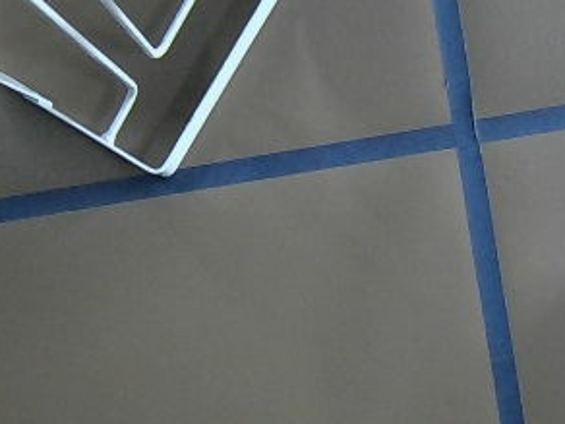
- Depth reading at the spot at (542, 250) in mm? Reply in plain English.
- The spot at (542, 250) sits about 357 millimeters away.
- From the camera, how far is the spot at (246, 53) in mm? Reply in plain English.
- 377 millimeters.
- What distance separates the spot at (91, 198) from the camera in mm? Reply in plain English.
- It's roughly 381 millimeters from the lens.
